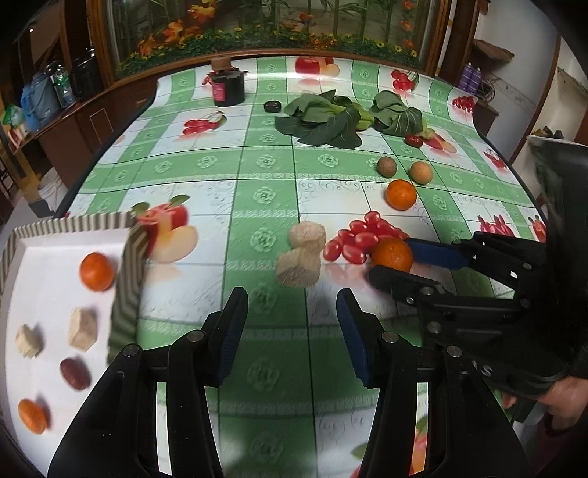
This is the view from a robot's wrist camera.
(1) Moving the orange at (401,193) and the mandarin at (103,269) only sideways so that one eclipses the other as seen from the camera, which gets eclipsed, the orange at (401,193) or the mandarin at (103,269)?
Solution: The orange
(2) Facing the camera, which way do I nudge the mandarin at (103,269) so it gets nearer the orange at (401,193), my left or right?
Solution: Left
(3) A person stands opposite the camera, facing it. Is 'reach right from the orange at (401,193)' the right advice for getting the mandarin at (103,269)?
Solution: Yes
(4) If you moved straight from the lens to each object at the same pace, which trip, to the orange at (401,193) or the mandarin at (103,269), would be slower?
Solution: The orange
